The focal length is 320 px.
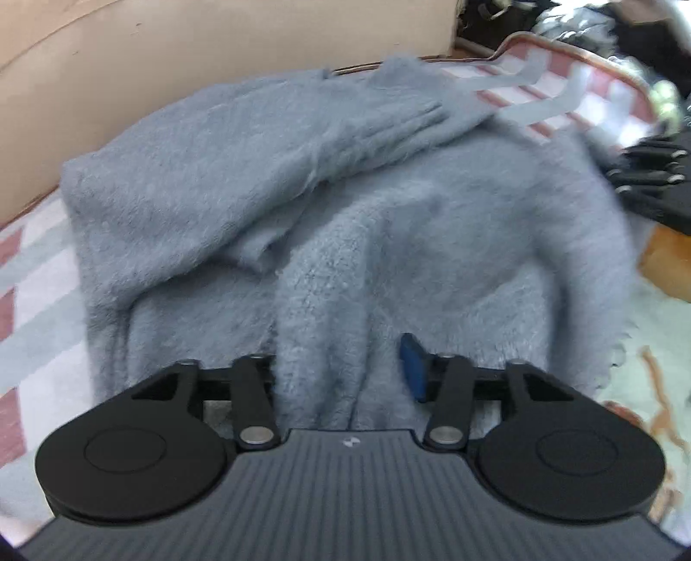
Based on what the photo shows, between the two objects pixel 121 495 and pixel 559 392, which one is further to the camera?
pixel 559 392

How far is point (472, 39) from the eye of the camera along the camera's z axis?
695 millimetres

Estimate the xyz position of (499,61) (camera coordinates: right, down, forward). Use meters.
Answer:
(0.424, -0.645, 0.666)

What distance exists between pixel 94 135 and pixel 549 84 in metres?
0.985

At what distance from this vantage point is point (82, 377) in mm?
157

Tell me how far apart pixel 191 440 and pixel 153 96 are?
19.39 inches

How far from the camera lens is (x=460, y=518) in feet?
0.134

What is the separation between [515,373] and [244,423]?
7.9cm

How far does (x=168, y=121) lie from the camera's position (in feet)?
0.896

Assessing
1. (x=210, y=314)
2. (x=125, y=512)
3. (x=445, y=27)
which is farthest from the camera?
(x=445, y=27)

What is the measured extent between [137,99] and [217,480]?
1.644 feet

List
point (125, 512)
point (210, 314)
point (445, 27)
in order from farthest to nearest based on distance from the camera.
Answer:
1. point (445, 27)
2. point (210, 314)
3. point (125, 512)

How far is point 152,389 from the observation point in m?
0.079

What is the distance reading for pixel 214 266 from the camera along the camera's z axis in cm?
20.1

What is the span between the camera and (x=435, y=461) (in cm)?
5.5

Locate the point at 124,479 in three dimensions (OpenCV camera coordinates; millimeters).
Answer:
(-44, 37, 43)

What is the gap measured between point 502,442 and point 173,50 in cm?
53.1

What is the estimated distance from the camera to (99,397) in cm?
14.3

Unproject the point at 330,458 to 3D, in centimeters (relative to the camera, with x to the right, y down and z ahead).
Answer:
(-0.4, 3.3, 5.7)

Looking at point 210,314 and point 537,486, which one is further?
point 210,314

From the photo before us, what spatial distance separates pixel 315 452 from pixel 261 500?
1.6 cm

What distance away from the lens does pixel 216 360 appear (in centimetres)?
16.7

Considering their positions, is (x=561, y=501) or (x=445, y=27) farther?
(x=445, y=27)
